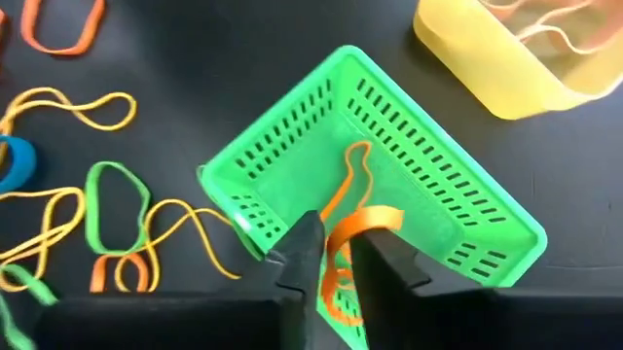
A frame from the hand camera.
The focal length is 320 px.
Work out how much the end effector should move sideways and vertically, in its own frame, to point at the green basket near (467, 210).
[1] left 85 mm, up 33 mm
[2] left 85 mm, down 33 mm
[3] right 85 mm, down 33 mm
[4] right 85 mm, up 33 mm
3

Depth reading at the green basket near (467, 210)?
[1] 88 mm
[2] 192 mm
2

